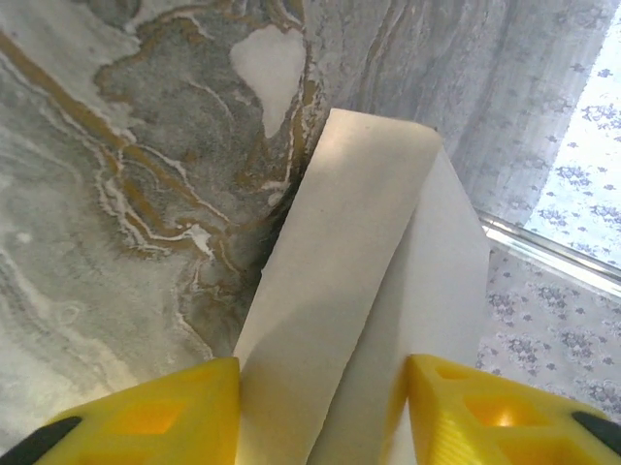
**What's the distance to the box at (359, 281) from the camera position? (in m) Number only.**
0.081

**the spot at pixel (415, 79) further than 0.092 m from cam
(yes/no)**
yes

**Give the depth of the spot at pixel (333, 231) relative to the camera. (in m) Number only.**
0.086

**Distance to the spot at pixel (412, 119) exceeds distance to the spot at pixel (214, 317) by how much? (in m) Number only.**
0.036

**The spot at pixel (520, 323) and the spot at pixel (360, 420): which of them is farther from the lens?**
spot at pixel (520, 323)

